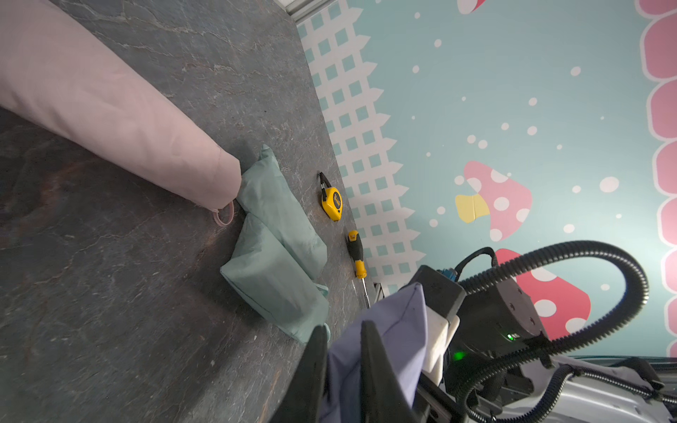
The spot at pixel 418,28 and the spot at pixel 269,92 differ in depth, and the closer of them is the spot at pixel 269,92.
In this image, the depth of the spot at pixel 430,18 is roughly 0.530 m.
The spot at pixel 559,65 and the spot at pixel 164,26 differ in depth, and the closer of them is the spot at pixel 164,26.
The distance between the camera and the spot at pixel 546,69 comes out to 0.486 m.
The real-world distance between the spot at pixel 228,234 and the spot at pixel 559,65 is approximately 0.675 m.
